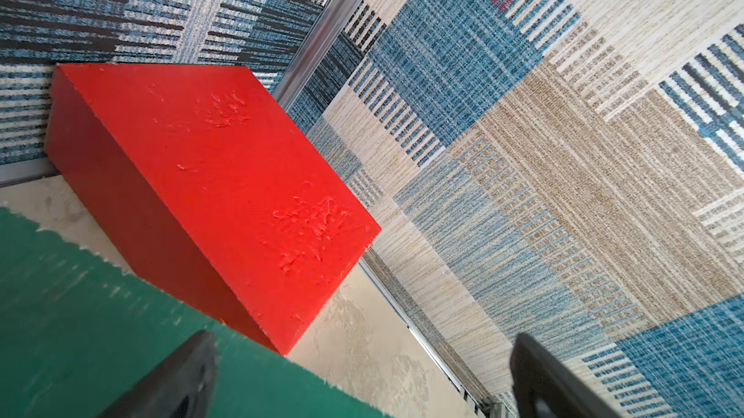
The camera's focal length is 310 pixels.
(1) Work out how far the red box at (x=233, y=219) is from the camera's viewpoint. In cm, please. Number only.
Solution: 30.9
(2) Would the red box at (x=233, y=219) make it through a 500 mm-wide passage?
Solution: yes
